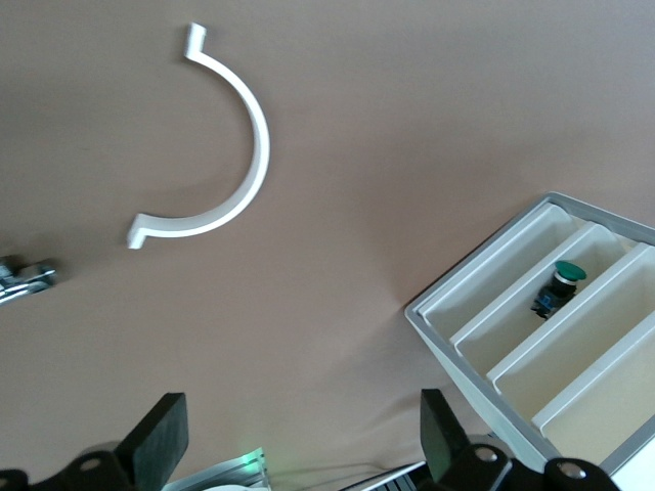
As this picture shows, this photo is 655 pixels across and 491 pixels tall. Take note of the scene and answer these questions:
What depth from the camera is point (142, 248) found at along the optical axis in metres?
0.38

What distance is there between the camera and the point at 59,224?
0.34m

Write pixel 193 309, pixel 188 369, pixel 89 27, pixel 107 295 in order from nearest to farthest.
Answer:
pixel 89 27
pixel 107 295
pixel 193 309
pixel 188 369

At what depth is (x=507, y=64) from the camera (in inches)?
17.70

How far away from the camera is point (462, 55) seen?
0.42 m

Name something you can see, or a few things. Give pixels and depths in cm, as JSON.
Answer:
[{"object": "button", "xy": [557, 287], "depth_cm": 51.3}]

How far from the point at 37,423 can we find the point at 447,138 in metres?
0.55

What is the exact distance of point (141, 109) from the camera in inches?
12.83

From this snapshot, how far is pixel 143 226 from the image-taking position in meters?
0.36

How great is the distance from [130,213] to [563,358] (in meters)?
0.47

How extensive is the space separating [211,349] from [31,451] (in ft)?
0.72

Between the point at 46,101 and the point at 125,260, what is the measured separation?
0.15 meters

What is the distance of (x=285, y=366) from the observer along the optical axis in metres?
0.53

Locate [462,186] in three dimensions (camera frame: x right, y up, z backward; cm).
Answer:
(16.8, 8.1, -50.8)

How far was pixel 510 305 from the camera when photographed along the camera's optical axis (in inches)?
20.02

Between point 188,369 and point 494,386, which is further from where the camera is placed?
point 188,369

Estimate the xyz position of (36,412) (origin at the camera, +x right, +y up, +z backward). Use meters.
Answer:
(-0.311, -0.172, -0.415)

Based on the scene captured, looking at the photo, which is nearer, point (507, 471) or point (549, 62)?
point (507, 471)
